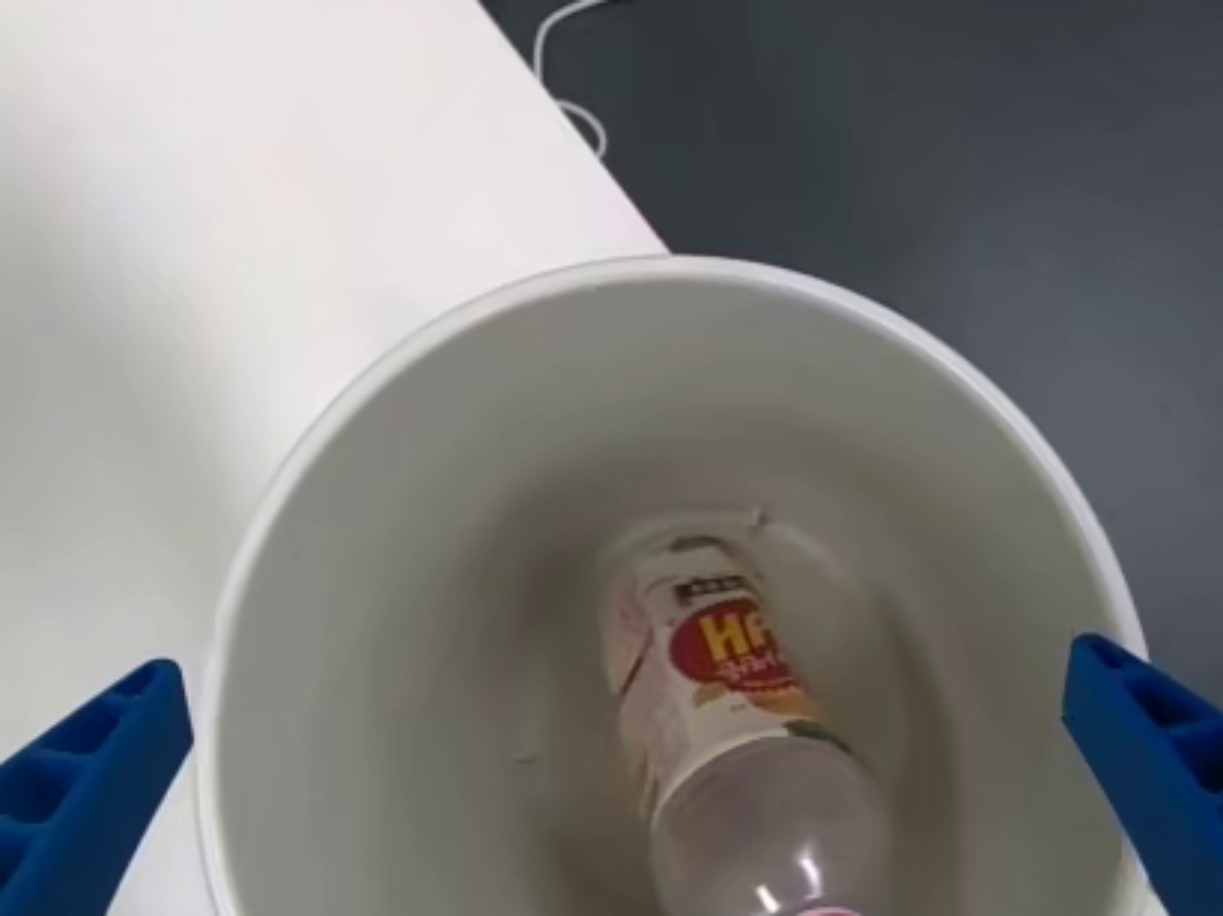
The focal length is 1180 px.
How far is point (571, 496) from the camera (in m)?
0.404
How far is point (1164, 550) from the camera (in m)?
1.135
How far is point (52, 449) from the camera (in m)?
0.539
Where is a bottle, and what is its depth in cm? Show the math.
Location: (762, 833)
Edge pixels: (650, 837), (874, 785)
Apparent span = √((874 − 650)² + (837 − 785)²) = 230 px
Real span ≈ 6.0 cm
Depth = focal length × real span / apparent span = 1180 × 6.0 / 230 = 30.8 cm
